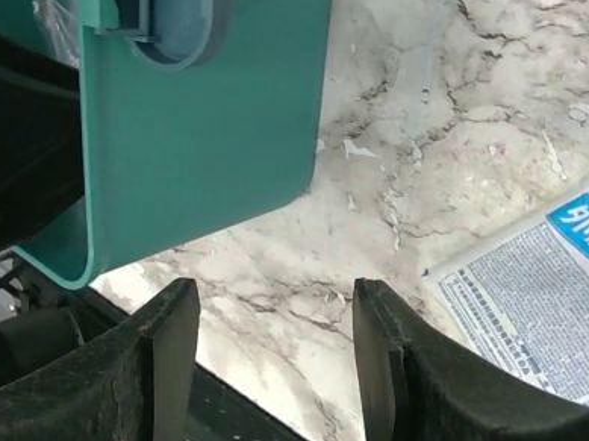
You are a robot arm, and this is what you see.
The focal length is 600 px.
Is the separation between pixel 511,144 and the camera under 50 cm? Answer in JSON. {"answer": true}
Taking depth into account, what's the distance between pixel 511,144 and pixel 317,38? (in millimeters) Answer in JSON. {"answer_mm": 93}
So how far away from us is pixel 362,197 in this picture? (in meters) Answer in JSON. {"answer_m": 0.275}
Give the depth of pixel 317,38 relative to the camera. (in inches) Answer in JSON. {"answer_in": 10.1}
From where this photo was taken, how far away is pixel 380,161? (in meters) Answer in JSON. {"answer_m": 0.263}
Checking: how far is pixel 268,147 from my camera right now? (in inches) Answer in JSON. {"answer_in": 9.9}
